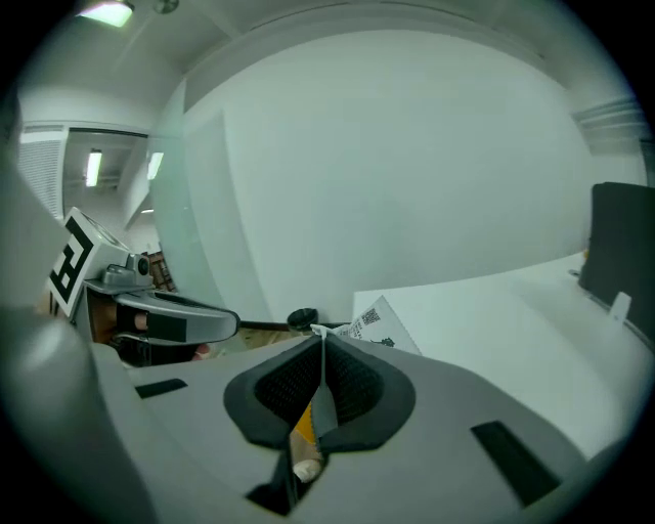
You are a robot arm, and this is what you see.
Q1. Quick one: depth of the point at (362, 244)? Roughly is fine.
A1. 104 cm.

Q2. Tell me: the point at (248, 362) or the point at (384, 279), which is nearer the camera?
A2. The point at (248, 362).

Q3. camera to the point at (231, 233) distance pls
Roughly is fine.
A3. 124 cm.

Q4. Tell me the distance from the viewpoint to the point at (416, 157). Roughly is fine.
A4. 81 cm.

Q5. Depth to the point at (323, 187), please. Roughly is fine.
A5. 98 cm.

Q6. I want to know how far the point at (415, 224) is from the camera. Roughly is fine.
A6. 93 cm.

